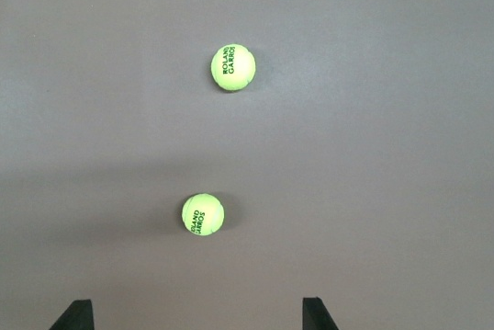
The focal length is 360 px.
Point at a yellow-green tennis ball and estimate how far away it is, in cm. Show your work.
Location: (232, 62)
Endpoints: (217, 83), (248, 51)
Apparent span = √((248 − 217)² + (83 − 51)²) = 45 px
Real span ≈ 6.5 cm
Distance = focal length × real span / apparent span = 360 × 6.5 / 45 = 52.0 cm
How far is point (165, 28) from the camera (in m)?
0.570
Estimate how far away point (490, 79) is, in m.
0.584
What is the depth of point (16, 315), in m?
0.655
